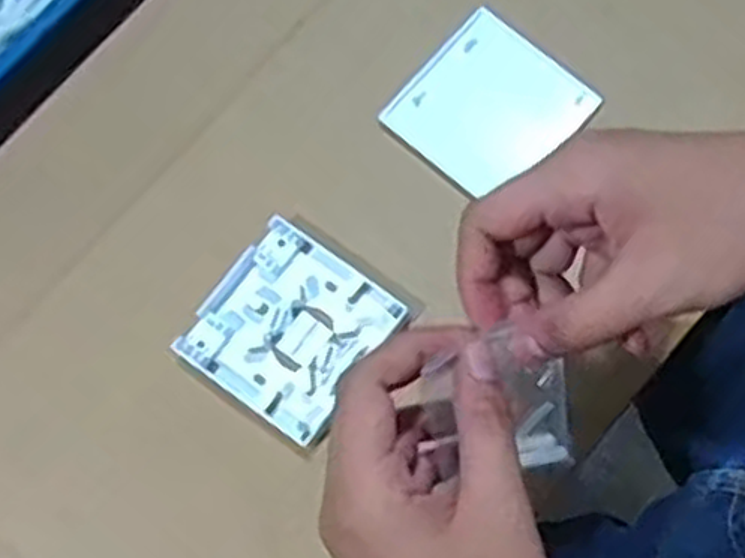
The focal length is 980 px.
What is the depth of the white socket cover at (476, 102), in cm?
52.4
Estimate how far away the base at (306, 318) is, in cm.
50.7
